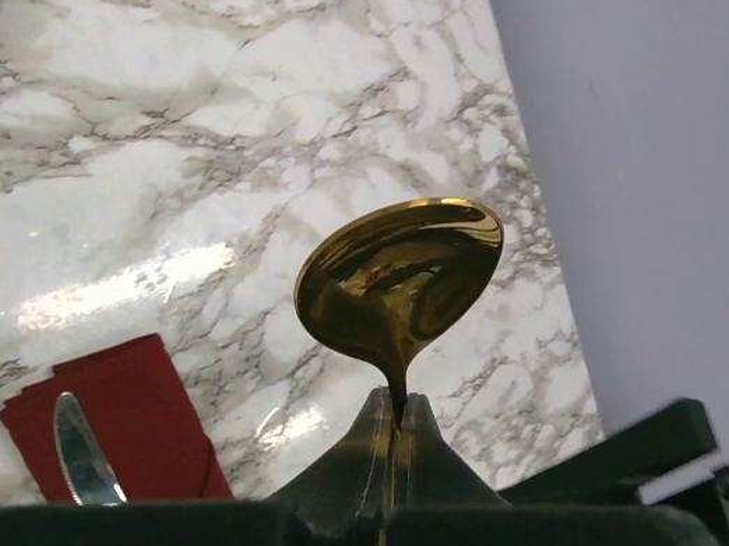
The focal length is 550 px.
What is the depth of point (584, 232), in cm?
69.3
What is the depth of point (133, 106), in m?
0.35
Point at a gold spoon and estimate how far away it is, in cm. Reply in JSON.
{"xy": [398, 275], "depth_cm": 12.0}
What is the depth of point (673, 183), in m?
0.61
